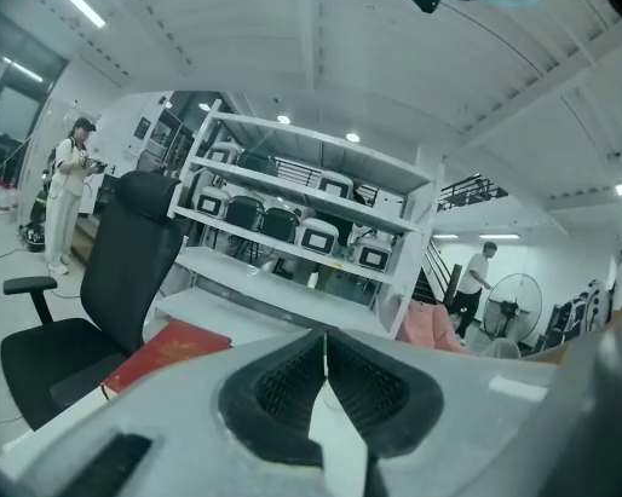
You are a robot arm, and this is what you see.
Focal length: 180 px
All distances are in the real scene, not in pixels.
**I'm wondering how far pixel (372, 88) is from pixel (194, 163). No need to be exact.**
2.0 m

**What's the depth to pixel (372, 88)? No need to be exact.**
1.6 m

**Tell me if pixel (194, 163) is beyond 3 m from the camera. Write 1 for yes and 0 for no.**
0

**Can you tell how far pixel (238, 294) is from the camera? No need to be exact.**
2.0 m

